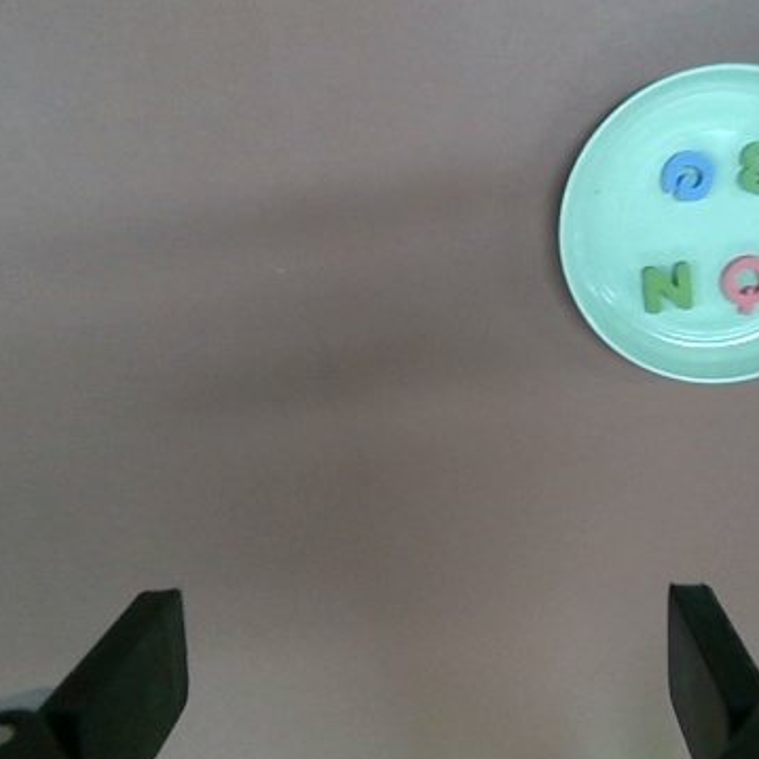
Along the gripper's pointing direction, would the mint green plate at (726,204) lie beyond a 0.7 m advance? Write 1 for yes and 0 for no. Answer: 0
On which side, left or right, of the fingers is the mint green plate? Answer in a sentence. Answer: Relative to the end effector, the mint green plate falls on the right.
Is the mint green plate higher or lower than the gripper's aim point in the wrist camera, and by what distance? Answer in a sentence. Answer: Measured in the wrist cam image, the mint green plate's vertical distance from the end effector's aim line is 0.081 m up.
